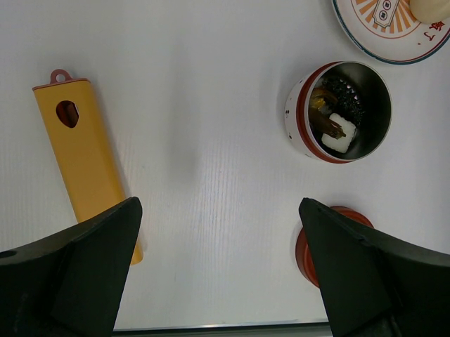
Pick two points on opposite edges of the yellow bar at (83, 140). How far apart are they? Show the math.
True size ≈ 5.3 cm
Endpoints: (54, 151), (107, 132)
Size in pixels = √((107 − 54)² + (151 − 132)²) = 56 px
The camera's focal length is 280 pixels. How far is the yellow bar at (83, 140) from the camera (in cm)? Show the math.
Distance = focal length × true size / size in pixels = 280 × 5.3 / 56 = 26.5 cm
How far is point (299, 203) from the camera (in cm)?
35.7
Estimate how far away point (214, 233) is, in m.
0.336
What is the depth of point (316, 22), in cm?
33.8
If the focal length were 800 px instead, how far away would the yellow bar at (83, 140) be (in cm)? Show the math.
Distance = focal length × true size / size in pixels = 800 × 5.3 / 56 = 75.7 cm
